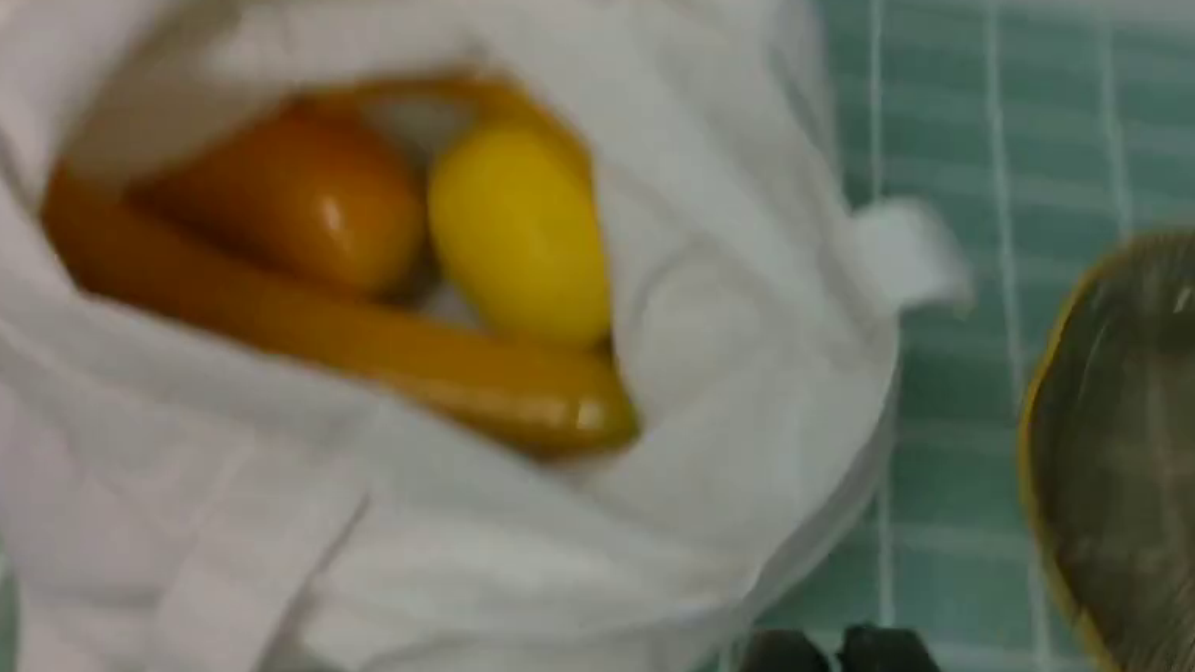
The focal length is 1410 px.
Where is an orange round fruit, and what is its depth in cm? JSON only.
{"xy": [303, 195], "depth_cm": 38.9}
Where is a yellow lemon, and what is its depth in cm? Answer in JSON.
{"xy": [520, 233], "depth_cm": 38.3}
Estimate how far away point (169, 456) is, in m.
0.275
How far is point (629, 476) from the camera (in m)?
0.328
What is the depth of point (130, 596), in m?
0.310
